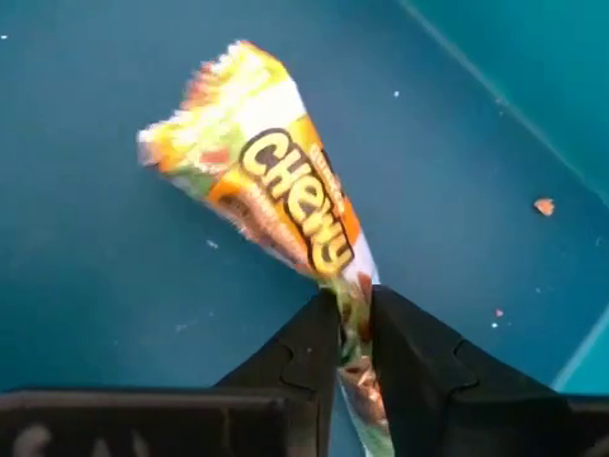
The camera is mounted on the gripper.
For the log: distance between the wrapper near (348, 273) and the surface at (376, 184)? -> 4.4 centimetres
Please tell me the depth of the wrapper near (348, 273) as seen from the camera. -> 9.7 centimetres
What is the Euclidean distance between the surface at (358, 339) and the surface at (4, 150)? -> 10.6 centimetres
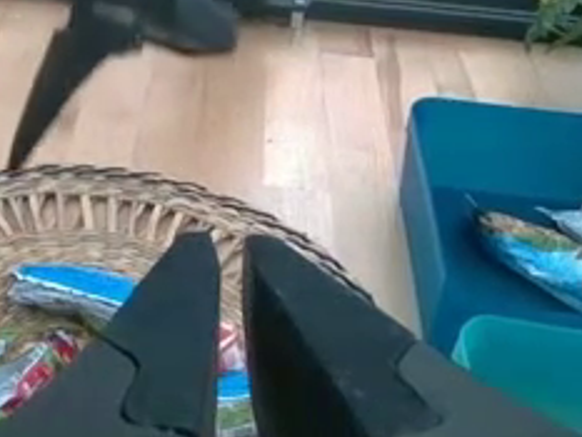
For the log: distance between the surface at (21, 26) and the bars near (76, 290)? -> 37.6 centimetres
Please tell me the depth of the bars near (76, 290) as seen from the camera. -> 41.5 centimetres
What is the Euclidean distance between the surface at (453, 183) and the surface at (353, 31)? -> 23.6 centimetres
